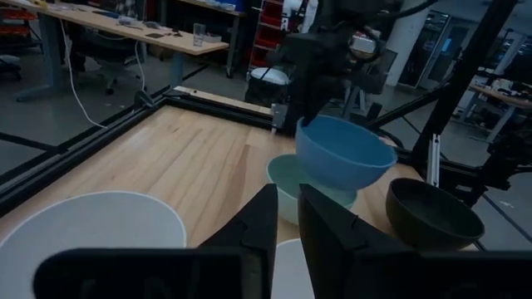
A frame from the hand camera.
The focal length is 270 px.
Suppose the top bowl at (352, 169) gets nudged to the left in the picture; would it end up more centred?
Answer: yes
Would shoving the top bowl at (352, 169) rightward bring it closer to the middle of the picture?
Answer: no
